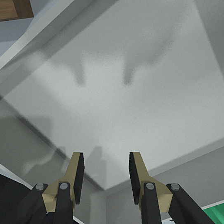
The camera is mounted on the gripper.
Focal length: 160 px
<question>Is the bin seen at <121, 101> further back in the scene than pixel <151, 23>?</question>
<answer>yes</answer>
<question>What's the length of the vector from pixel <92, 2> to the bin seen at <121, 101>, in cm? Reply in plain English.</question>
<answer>Going straight from pixel <92, 2> to the bin seen at <121, 101> covers 10.4 cm.</answer>
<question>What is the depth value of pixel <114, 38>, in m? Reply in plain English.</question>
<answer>In this image, the depth of pixel <114, 38> is roughly 0.163 m.</answer>
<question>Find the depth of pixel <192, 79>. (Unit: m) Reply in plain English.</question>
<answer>From where the picture was taken, pixel <192, 79> is about 0.187 m away.</answer>
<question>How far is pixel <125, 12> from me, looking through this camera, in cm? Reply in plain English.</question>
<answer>Looking through the camera, pixel <125, 12> is about 15.2 cm away.</answer>
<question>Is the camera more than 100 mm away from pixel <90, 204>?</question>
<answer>yes</answer>
